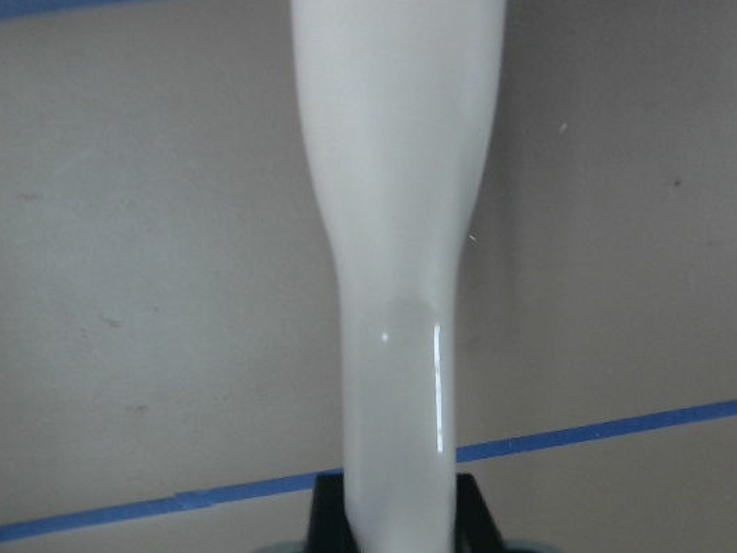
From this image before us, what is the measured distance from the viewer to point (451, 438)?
13.1 centimetres

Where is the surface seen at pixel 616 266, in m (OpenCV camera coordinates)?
(0.118, -0.005, 0.309)

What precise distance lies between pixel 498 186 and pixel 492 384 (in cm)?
10.1

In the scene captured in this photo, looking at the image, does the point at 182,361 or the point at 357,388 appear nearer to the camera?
the point at 357,388

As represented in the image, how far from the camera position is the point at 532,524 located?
36.0 centimetres

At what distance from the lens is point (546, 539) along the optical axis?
0.36 m

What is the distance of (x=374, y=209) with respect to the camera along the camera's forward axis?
0.12m

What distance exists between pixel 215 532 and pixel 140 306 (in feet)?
0.43

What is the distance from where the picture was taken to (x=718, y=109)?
287mm

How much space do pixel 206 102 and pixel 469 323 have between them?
15.6 centimetres

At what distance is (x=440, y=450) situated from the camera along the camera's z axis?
128mm

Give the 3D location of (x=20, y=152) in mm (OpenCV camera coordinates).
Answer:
(-139, -50, 253)

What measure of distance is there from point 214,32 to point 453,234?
16.9 cm

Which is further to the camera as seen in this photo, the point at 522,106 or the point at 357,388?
the point at 522,106

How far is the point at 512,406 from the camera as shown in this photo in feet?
1.08

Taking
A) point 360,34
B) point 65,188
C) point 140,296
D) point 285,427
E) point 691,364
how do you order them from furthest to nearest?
point 691,364 → point 285,427 → point 140,296 → point 65,188 → point 360,34

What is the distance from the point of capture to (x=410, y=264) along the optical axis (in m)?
0.12

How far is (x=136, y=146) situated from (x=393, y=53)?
175 mm

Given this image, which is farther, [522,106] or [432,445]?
[522,106]

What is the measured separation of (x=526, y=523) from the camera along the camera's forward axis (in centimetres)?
35.9

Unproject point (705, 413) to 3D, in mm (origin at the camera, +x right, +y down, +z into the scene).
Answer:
(181, 74, 349)

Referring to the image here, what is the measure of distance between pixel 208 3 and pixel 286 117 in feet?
0.17

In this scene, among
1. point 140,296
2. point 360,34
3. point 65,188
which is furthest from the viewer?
point 140,296
